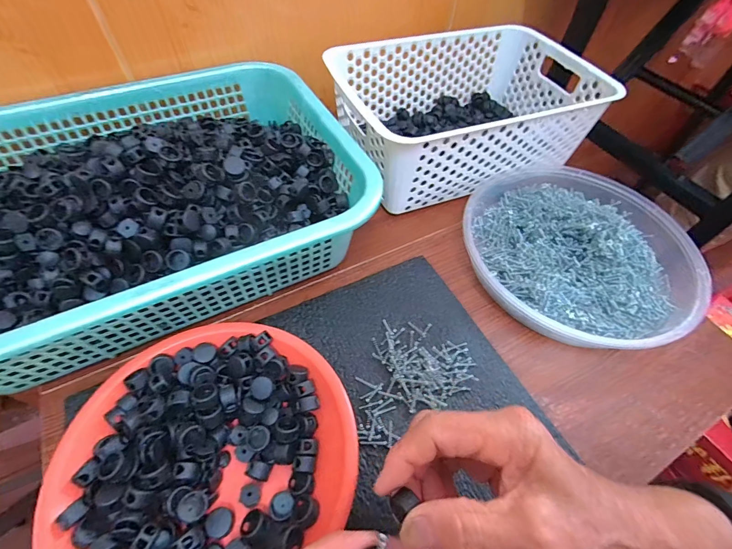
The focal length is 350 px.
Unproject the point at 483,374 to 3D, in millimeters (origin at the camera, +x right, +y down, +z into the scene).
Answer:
(102, 87, 307)

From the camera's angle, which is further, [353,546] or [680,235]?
[680,235]

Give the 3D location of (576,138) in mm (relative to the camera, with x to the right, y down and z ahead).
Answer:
(256, -166, 430)

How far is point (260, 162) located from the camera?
325mm

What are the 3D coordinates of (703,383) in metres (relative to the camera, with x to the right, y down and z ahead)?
(0.309, 0.100, 0.324)

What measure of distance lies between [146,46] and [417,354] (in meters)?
0.434

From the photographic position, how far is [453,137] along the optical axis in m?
0.347

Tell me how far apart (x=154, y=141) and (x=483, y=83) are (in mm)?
466

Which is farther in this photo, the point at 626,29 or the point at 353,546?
the point at 626,29

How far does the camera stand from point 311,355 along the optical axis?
0.285 metres

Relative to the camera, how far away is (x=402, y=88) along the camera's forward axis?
49.6 cm

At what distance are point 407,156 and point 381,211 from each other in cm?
9.2

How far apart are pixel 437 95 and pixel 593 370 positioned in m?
0.418

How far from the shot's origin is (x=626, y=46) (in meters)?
0.708

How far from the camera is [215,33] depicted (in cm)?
40.6

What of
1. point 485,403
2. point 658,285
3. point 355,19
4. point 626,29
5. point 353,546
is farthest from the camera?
point 626,29

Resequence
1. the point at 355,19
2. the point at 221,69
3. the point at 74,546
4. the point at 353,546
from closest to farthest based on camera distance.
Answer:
the point at 353,546 < the point at 74,546 < the point at 221,69 < the point at 355,19

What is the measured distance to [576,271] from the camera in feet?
1.211

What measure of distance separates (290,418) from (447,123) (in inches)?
16.85

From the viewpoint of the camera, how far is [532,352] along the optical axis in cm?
33.4

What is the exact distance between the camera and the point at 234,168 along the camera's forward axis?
11.68 inches

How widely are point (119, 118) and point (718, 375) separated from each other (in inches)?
26.17
